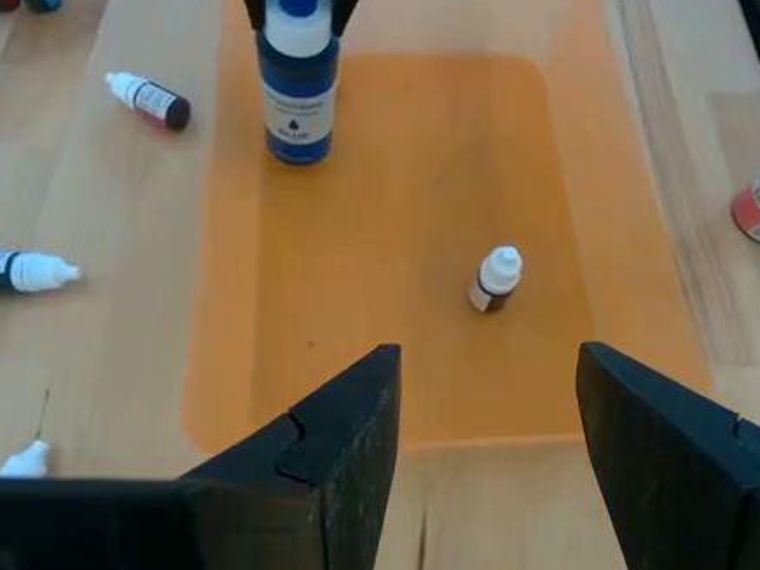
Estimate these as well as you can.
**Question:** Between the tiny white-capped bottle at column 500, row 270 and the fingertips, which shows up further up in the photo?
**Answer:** the tiny white-capped bottle at column 500, row 270

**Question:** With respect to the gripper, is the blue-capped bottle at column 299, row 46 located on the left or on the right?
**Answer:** left

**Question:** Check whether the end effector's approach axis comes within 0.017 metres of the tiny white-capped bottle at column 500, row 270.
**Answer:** nope

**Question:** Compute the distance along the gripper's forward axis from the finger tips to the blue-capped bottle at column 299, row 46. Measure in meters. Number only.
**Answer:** 0.150

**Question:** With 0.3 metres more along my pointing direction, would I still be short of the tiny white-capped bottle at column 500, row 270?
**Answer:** nope

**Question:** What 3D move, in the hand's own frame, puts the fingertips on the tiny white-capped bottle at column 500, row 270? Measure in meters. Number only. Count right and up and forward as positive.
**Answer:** (0.023, -0.029, 0.136)

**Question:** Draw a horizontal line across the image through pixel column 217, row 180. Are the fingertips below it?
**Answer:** yep

